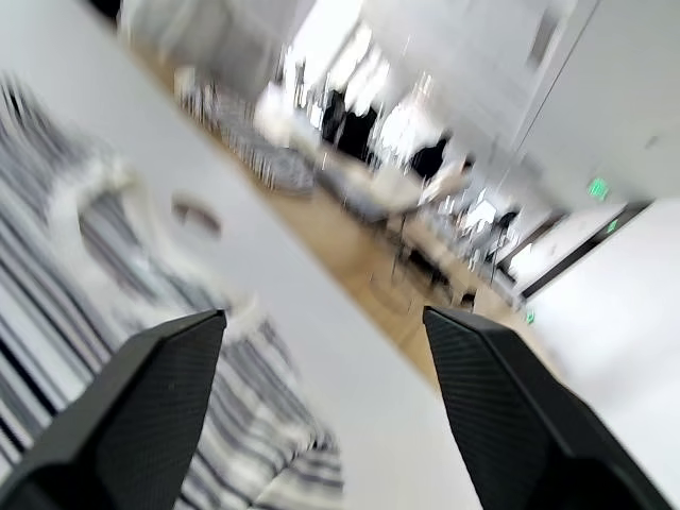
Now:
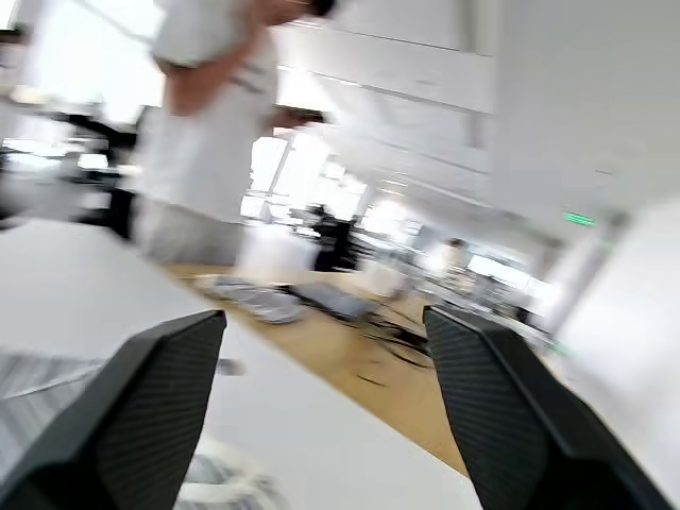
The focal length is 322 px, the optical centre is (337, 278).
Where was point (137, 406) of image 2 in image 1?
on the gripper
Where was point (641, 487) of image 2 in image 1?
on the gripper
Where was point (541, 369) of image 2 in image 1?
on the gripper
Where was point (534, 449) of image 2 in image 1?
on the gripper
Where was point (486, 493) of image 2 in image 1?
on the gripper
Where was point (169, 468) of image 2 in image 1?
on the gripper
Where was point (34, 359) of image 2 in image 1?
out of view
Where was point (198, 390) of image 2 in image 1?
on the gripper
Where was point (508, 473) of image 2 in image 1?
on the gripper
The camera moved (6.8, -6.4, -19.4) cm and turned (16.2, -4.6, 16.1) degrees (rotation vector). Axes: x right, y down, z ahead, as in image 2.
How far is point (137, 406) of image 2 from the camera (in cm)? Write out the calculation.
Same point in image 1: it moves with the camera, so can't triangulate
Depth ≈ 5.9 cm
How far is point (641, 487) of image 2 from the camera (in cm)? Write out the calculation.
Same point in image 1: it moves with the camera, so can't triangulate
Depth ≈ 4.3 cm
